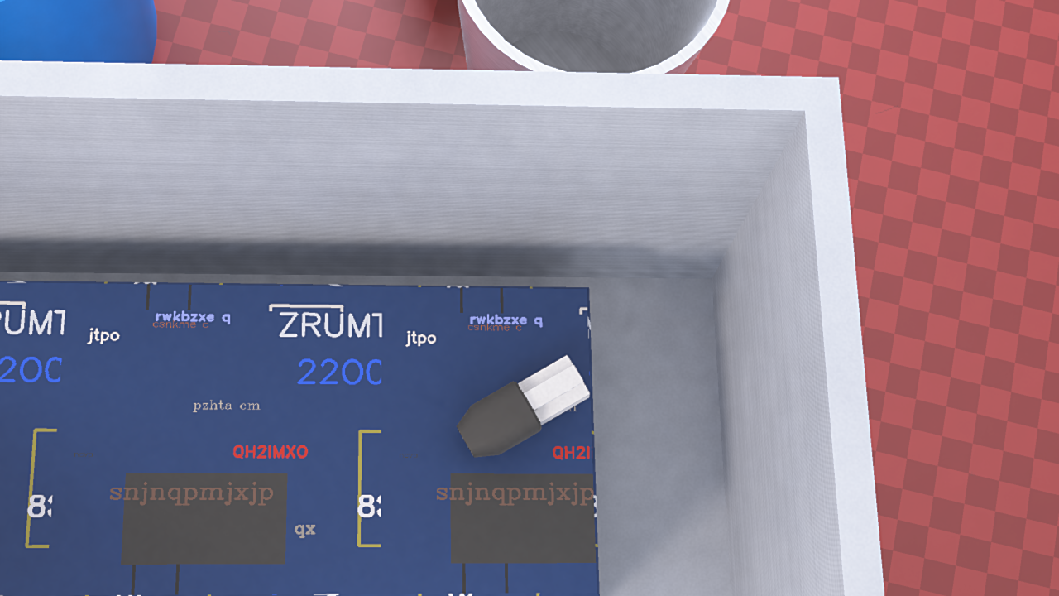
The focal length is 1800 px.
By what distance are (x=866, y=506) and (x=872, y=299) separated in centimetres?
15.6

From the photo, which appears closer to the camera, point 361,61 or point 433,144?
point 433,144

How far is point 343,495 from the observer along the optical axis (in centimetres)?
46.2

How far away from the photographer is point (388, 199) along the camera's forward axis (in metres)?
0.47

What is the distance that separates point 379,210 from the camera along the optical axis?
477 millimetres

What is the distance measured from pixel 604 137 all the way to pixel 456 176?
0.04 m

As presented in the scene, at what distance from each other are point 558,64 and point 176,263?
0.13 metres

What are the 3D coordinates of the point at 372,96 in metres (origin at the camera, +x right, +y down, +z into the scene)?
(-0.036, -0.047, 0.415)

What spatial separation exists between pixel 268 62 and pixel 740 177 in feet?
0.54

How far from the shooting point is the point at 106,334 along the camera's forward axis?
47.0 cm

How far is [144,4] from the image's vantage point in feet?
1.70

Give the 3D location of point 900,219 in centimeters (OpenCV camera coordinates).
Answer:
(11.4, -2.4, 55.0)

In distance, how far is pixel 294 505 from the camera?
460 millimetres

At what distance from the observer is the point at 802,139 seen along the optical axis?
427mm

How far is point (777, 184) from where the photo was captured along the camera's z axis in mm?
452

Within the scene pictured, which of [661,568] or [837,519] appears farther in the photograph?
[661,568]

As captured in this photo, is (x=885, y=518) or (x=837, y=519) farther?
(x=885, y=518)
